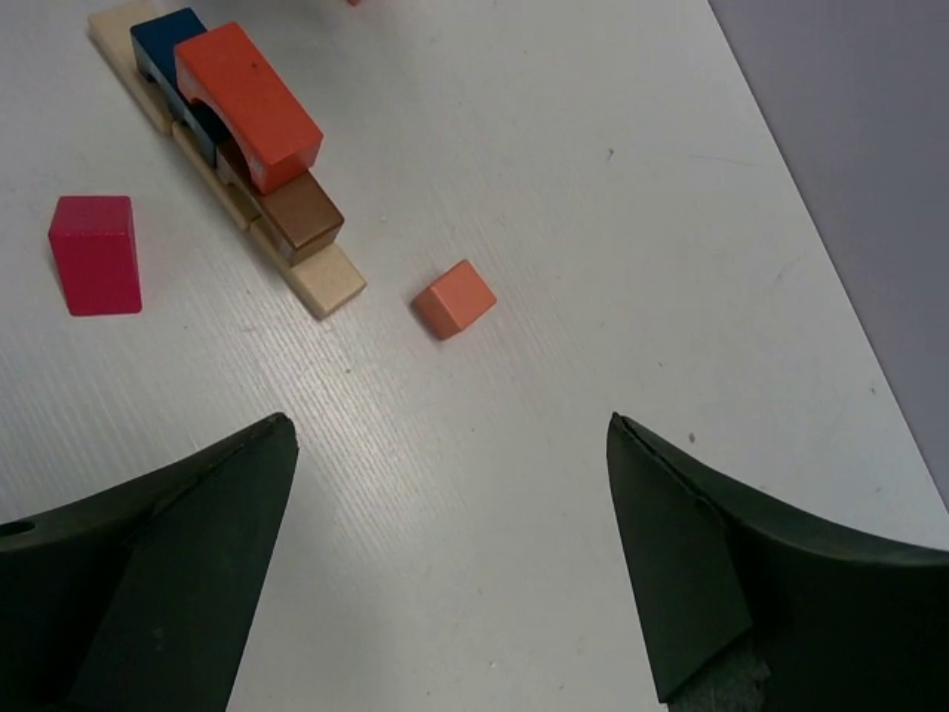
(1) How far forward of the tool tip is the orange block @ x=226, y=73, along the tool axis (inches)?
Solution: 6.3 in
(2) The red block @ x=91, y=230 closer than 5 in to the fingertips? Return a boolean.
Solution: false
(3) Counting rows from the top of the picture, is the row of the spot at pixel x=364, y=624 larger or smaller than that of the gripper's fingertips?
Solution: larger
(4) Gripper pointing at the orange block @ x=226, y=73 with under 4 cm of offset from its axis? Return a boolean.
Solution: false
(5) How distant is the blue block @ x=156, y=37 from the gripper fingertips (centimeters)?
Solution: 23.6 cm
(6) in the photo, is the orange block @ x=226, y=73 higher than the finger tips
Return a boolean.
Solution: true
